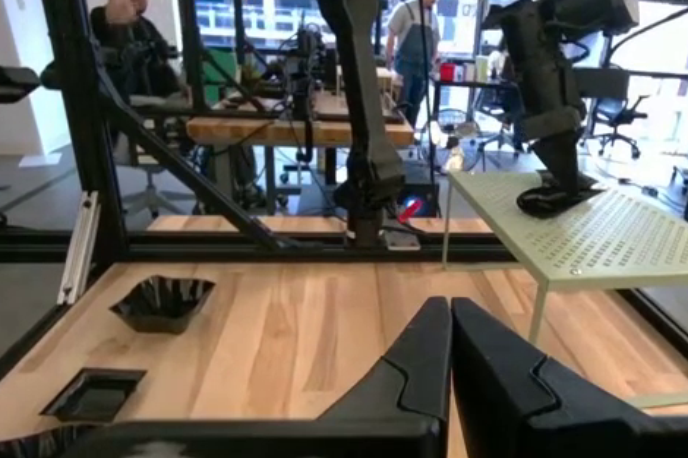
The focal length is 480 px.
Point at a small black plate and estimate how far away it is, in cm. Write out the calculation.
Position in the image: (161, 303)
Endpoints: (120, 301), (200, 308)
Apparent size = √((200 − 120)² + (308 − 301)²) = 80 px
Real size ≈ 8.8 cm
Distance = focal length × real size ÷ apparent size = 480 × 8.8 ÷ 80 = 52.8 cm
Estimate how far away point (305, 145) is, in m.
1.618
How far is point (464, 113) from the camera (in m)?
4.147
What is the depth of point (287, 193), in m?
2.925
